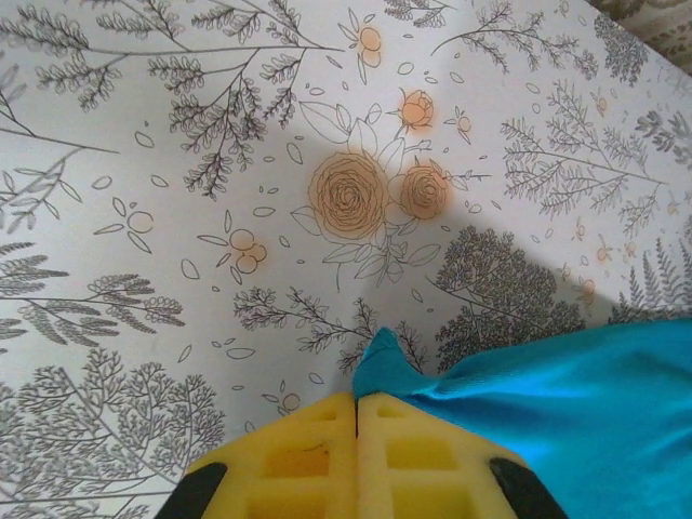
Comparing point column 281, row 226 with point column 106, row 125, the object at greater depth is point column 281, row 226.
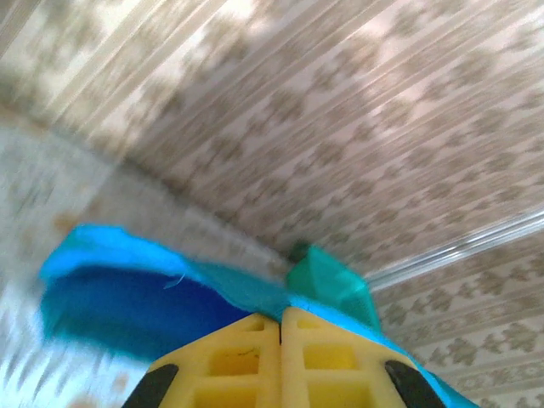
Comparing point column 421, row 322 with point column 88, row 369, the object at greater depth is point column 421, row 322.
